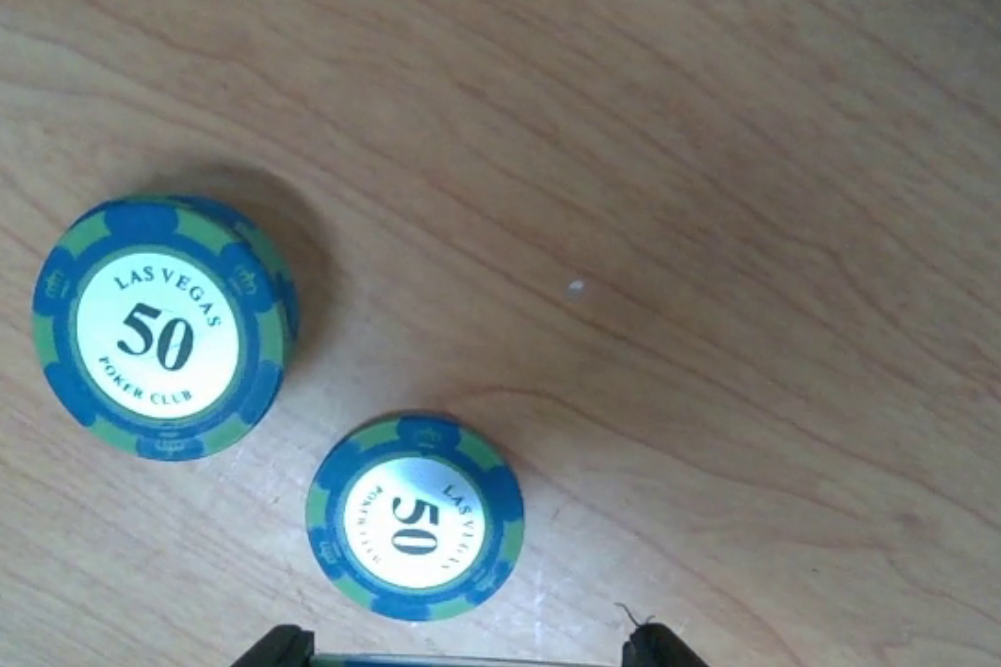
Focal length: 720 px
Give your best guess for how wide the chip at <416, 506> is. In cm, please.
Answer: 3.9
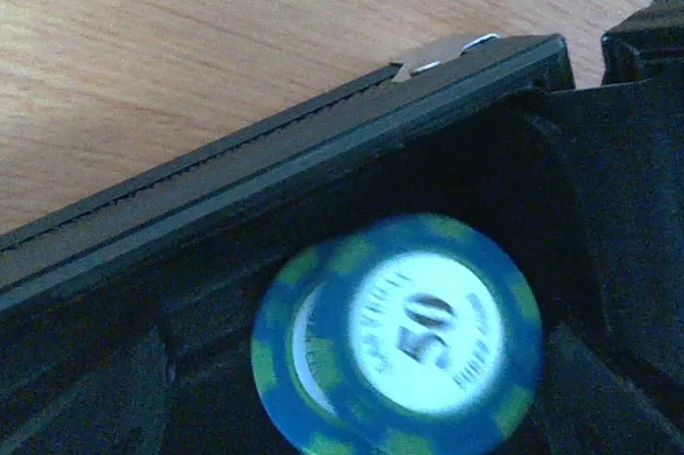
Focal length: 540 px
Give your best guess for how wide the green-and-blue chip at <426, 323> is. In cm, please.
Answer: 3.5
